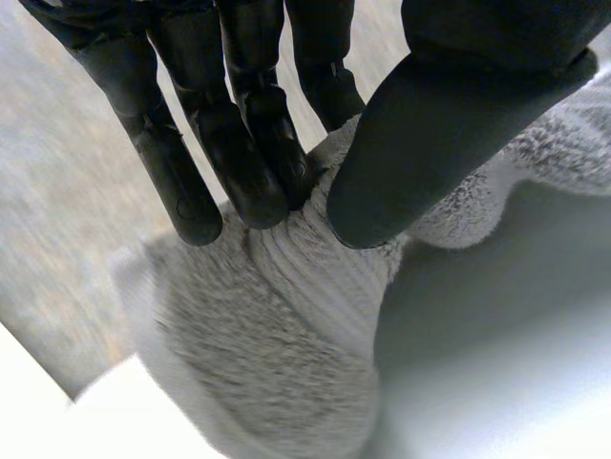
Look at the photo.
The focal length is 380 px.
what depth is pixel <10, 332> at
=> Roughly 54cm.
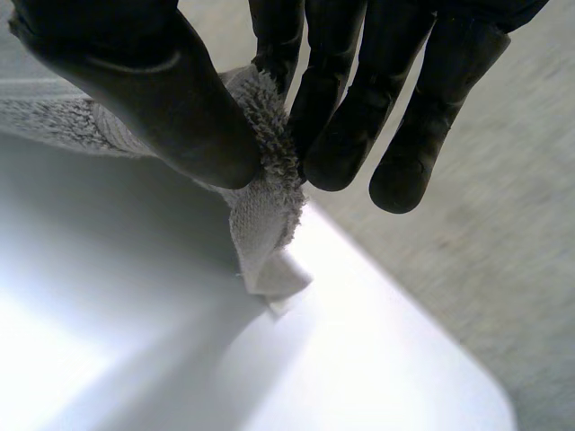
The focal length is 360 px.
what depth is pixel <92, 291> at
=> Roughly 29cm.
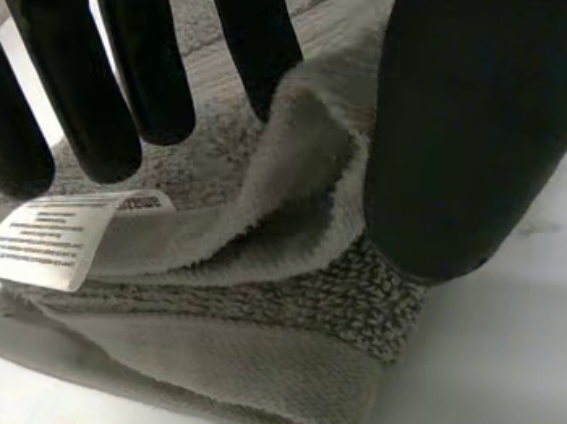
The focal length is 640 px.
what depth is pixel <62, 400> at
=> Roughly 20cm.
